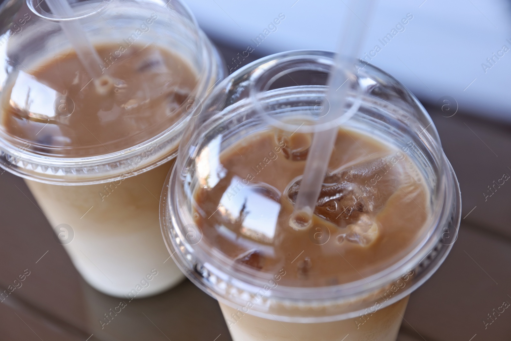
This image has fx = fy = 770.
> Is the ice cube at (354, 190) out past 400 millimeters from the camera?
no
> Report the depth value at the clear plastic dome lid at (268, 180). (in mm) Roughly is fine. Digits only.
253
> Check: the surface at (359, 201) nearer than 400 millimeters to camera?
yes
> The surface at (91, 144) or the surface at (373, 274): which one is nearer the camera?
surface at (373, 274)
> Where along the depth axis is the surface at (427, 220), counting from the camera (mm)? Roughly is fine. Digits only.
251
